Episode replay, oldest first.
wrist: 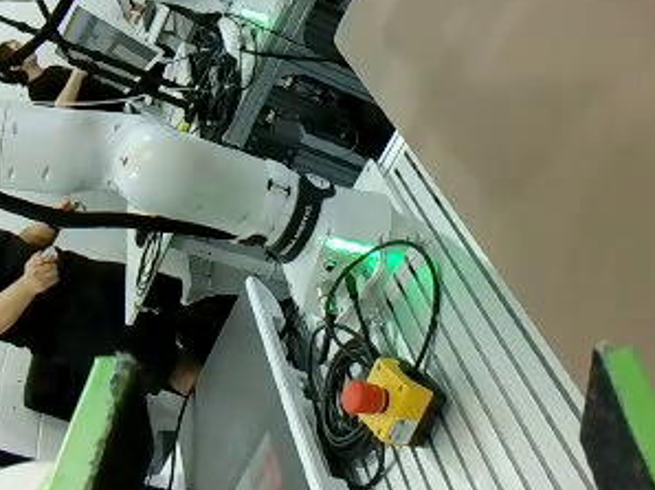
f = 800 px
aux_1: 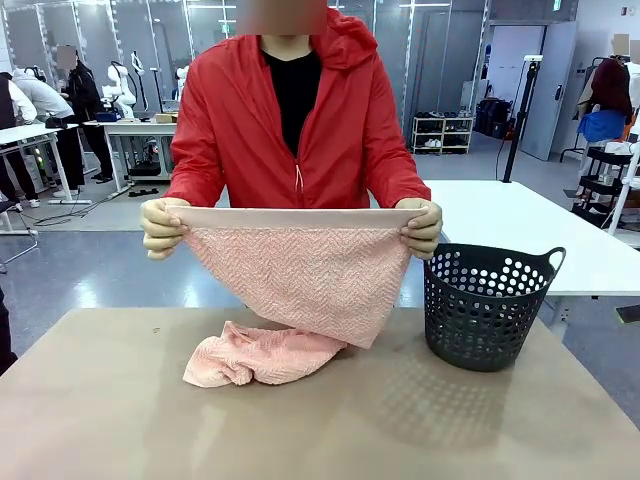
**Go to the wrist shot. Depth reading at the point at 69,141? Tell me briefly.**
I'd estimate 94.4 cm.

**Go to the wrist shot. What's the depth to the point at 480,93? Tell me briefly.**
75.4 cm, roughly.

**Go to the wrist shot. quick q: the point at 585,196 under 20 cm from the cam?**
No.

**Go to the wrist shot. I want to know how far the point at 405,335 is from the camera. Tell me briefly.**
The camera is 101.2 cm from the point at 405,335.

